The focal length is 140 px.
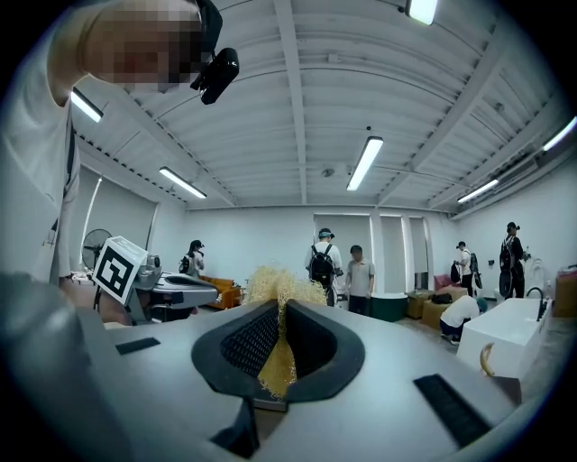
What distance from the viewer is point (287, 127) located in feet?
4.725

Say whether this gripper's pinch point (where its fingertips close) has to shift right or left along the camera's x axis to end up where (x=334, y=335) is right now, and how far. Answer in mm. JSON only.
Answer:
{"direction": "right", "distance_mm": 34}

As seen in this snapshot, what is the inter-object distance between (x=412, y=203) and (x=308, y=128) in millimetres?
3427

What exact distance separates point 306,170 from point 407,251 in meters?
3.334

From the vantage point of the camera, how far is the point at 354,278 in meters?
2.067

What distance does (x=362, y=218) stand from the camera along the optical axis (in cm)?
325.5

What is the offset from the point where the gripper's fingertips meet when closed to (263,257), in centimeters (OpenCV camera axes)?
(-54.1, 54.9, 302.1)

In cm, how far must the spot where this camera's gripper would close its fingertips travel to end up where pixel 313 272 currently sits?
177.4

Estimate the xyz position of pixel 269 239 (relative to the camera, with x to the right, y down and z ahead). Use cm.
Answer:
(-43.1, 18.4, 322.7)

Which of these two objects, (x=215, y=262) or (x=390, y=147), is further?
(x=215, y=262)

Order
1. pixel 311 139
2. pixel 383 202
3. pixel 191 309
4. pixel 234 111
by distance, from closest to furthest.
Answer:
1. pixel 191 309
2. pixel 234 111
3. pixel 311 139
4. pixel 383 202

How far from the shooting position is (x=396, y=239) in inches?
119.77

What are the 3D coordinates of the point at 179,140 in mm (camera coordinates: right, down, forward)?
(-1556, -1331, 1447)

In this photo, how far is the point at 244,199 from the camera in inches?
132.24

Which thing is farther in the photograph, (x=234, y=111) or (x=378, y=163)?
(x=378, y=163)

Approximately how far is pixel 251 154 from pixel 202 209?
102.03 inches

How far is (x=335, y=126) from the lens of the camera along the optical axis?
1376mm

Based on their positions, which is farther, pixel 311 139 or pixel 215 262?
pixel 215 262

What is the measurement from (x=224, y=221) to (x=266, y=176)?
1.754 m

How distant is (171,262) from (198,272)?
1362 mm

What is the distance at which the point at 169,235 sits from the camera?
301.4cm

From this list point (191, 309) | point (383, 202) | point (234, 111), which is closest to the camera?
point (191, 309)

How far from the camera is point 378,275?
2.803 metres

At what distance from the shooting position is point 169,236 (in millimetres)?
3013

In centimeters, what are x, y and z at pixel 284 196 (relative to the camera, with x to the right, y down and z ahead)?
(-6.6, -86.9, 325.1)

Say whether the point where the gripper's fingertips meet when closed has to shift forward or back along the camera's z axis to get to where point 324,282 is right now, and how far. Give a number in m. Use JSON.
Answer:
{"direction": "forward", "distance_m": 1.568}

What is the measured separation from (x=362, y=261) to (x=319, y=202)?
5.544 ft
